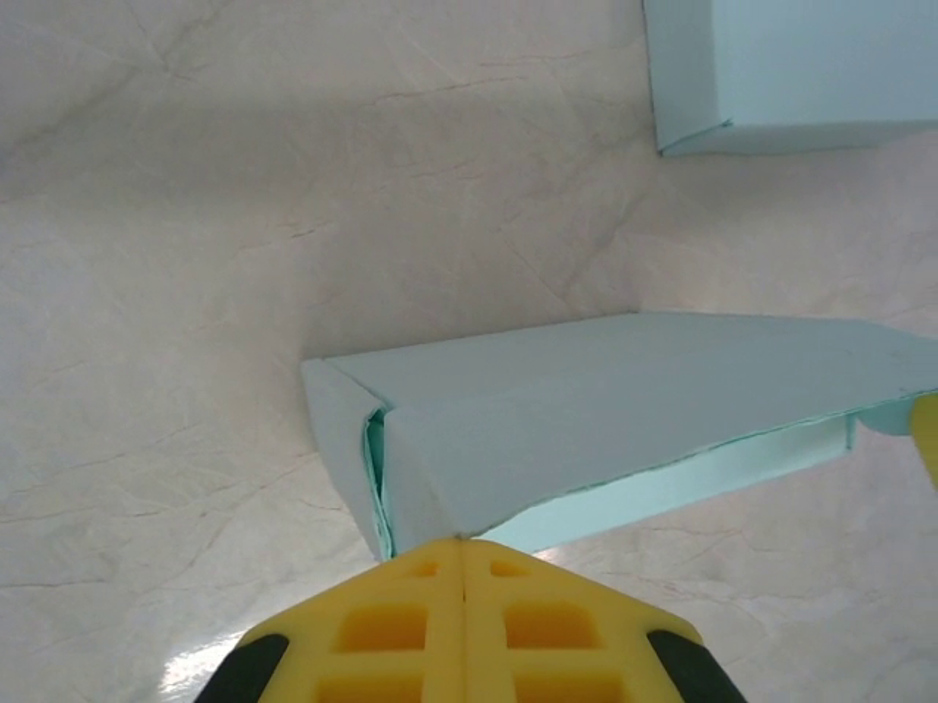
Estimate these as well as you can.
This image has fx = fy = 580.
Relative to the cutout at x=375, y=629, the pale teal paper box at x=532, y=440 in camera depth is farther.
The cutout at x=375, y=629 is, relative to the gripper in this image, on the left.
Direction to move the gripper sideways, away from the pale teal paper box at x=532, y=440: left.
